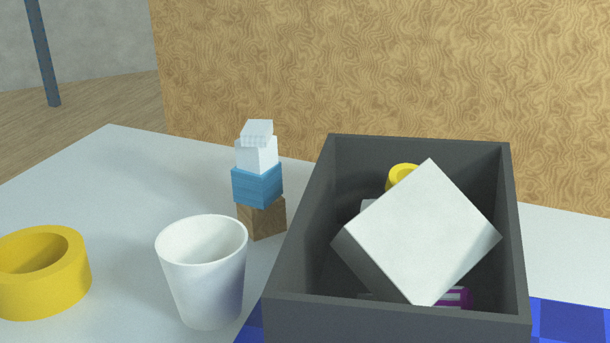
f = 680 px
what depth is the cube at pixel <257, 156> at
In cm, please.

75.7

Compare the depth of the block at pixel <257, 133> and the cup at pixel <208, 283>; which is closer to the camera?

cup

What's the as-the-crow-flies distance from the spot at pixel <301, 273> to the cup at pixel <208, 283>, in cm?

8.7

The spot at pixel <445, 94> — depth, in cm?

101.4

